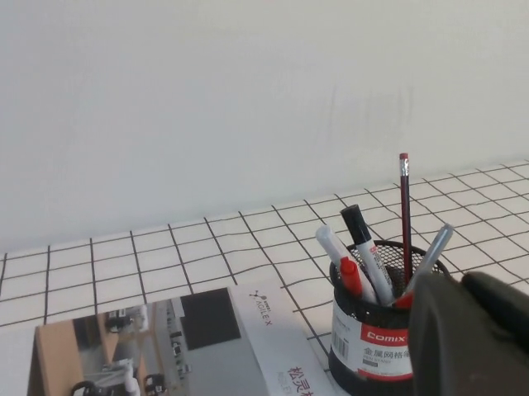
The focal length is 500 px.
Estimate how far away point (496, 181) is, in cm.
75.2
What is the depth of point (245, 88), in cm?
60.0
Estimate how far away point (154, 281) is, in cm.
54.3
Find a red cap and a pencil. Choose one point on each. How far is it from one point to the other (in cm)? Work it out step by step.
Red cap: at (350, 274), depth ≈ 36.8 cm
Pencil: at (407, 256), depth ≈ 39.1 cm
Difference across the image ≈ 4.9 cm
Depth difference = 39.1 - 36.8 = 2.3 cm
Straight-line distance = sqrt(difference across the image^2 + depth difference^2) = sqrt(4.9^2 + 2.3^2) = 5.4 cm
